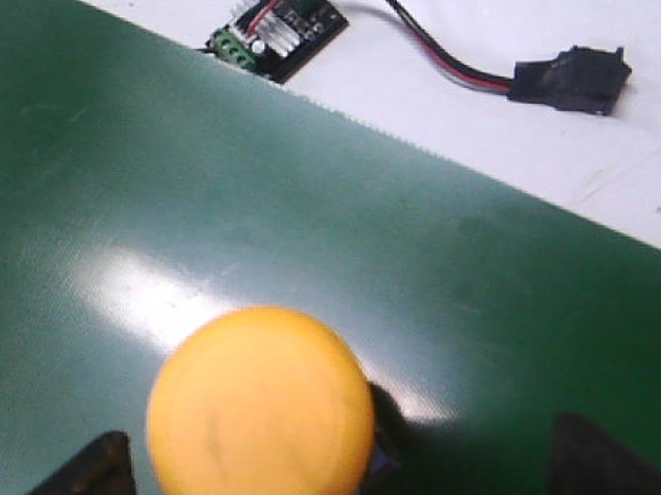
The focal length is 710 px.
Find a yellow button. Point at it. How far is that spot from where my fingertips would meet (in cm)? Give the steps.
Where the fingertips would meet: at (352, 479), depth ~ 11.7 cm
Yellow button: at (260, 416), depth ~ 11.2 cm
Forward = object depth - fingertip depth = 11.2 - 11.7 = -0.5 cm
Right of the fingertips ~ -1.5 cm
Down from the fingertips ~ -1.1 cm
Distance = sqrt(forward**2 + right**2 + down**2) = sqrt((-0.5)**2 + (-1.5)**2 + (-1.1)**2) = 1.9 cm
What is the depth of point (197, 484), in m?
0.110
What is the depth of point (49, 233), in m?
0.207
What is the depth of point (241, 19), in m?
0.283
